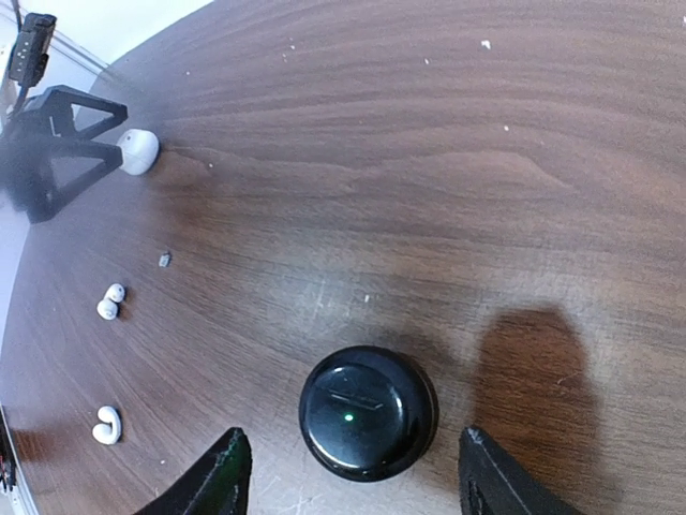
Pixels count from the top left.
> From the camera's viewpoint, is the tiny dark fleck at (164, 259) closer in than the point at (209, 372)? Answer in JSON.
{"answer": false}
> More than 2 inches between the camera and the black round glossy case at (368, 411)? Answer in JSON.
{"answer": true}
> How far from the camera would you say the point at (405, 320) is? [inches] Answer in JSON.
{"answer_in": 5.3}
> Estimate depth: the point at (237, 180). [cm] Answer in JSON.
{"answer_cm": 20.6}
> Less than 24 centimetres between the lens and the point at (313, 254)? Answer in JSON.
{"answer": true}
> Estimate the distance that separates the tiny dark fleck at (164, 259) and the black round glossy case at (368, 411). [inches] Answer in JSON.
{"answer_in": 7.0}
